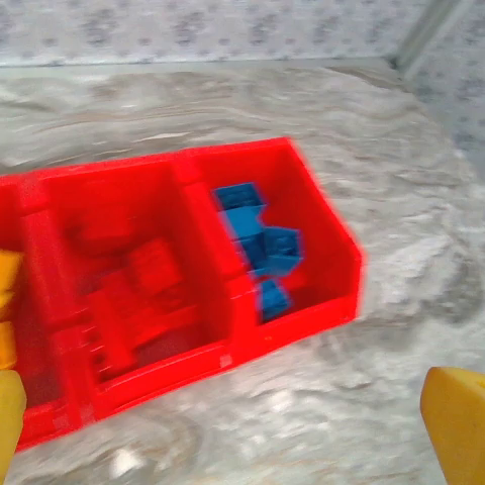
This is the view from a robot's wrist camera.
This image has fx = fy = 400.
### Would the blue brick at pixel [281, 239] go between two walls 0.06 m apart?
Yes

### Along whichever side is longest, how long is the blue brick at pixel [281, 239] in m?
0.045 m

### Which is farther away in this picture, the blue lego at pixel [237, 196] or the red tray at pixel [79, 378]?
The blue lego

